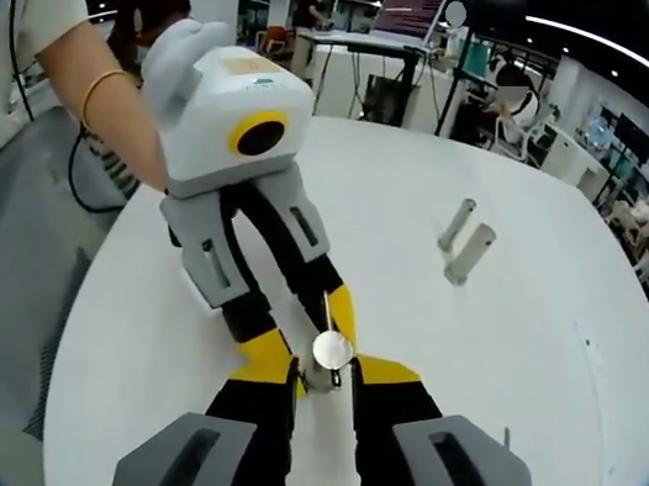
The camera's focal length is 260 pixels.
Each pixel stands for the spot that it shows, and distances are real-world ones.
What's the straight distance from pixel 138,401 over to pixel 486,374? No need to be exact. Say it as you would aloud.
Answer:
Two hundred seventy-one millimetres
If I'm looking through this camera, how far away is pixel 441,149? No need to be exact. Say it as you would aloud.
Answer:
Four hundred fifty-three millimetres
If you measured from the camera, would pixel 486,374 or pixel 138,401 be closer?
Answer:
Pixel 138,401
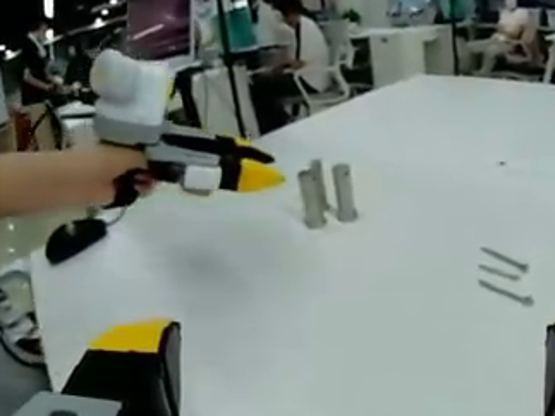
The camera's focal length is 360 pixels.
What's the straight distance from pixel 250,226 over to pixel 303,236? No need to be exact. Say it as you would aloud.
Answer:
Seventy-seven millimetres
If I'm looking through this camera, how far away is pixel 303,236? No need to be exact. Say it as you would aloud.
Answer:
Four hundred three millimetres
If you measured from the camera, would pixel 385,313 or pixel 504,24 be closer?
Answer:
Pixel 385,313
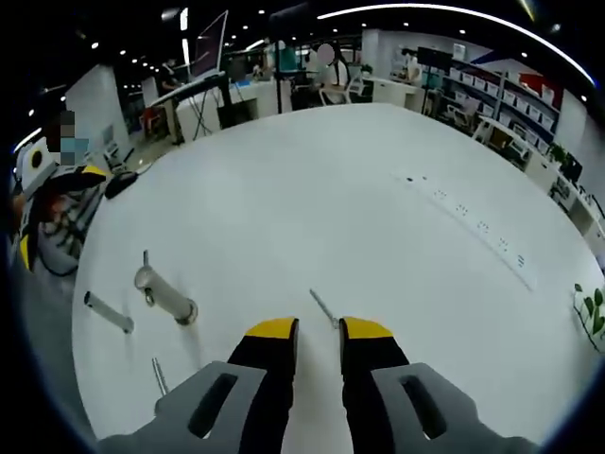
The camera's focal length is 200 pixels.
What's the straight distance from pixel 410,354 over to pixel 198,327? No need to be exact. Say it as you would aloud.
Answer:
One hundred seventy-three millimetres
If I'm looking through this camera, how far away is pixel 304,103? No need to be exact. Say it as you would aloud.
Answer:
One thousand eight hundred eighty-three millimetres
